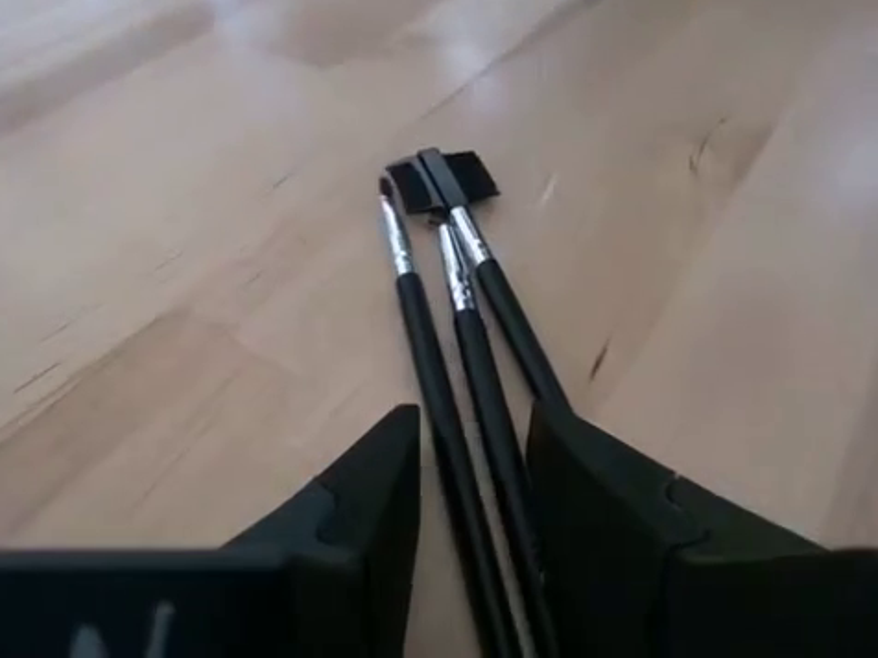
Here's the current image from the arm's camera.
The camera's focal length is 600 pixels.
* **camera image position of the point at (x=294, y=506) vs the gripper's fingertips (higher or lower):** lower
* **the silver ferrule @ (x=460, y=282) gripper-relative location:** left 0.3 cm, then up 2.0 cm, then forward 3.2 cm
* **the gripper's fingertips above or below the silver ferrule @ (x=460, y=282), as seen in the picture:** below
